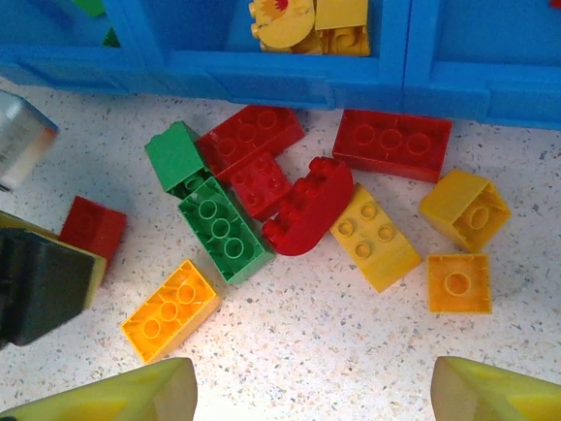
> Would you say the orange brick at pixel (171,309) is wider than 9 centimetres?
no
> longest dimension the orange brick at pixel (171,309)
Best guess, 6.3 centimetres.
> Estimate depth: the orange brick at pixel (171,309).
Roughly 24.3 centimetres from the viewpoint.
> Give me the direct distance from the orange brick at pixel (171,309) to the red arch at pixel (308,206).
The distance is about 11.3 centimetres.
